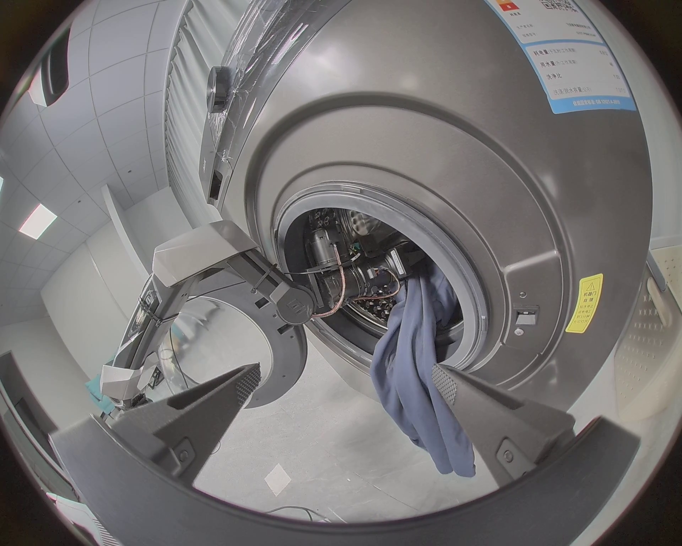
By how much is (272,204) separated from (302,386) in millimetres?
812

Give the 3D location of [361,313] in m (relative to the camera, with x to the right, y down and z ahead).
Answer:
(0.043, 0.093, 0.410)

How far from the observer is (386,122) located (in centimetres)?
9.6

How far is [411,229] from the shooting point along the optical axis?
0.132 metres

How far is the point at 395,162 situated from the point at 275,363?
0.460 metres

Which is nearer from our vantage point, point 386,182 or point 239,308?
point 386,182

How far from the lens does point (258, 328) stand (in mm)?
371

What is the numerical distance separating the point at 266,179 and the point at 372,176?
0.490ft

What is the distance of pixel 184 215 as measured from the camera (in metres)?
2.764

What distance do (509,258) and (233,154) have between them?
31.3cm

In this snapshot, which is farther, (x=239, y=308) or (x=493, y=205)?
(x=239, y=308)

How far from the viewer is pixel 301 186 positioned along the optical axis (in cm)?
18.5

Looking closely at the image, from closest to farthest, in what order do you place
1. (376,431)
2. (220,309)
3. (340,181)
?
(340,181), (220,309), (376,431)

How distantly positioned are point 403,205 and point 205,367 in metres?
0.557

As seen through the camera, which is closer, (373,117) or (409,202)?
(373,117)

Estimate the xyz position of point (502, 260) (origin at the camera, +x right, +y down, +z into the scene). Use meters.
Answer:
(0.113, -0.008, 0.103)

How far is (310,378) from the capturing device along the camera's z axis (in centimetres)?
78.4

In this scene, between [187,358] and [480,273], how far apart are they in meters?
0.598

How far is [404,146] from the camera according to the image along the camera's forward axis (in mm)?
102

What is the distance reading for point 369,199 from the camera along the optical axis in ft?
0.458

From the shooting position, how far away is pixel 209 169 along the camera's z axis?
0.840 ft

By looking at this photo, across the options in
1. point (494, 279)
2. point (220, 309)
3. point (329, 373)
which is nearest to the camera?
point (494, 279)

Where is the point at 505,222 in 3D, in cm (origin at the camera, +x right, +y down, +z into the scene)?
(10.2, -3.1, 8.9)
